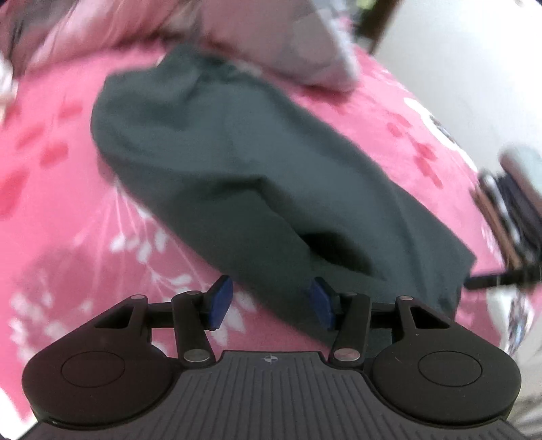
[INFO] line length the surface at [139, 90] to the surface at [236, 88]: 13.1 cm
[INFO] the surface at [208, 299] to the surface at [194, 95] dist: 27.6 cm
[INFO] the surface at [75, 312] depth from viewpoint: 14.4 cm
[INFO] camera distance difference the surface at [194, 95] vs the surface at [139, 90]: 4.2 cm
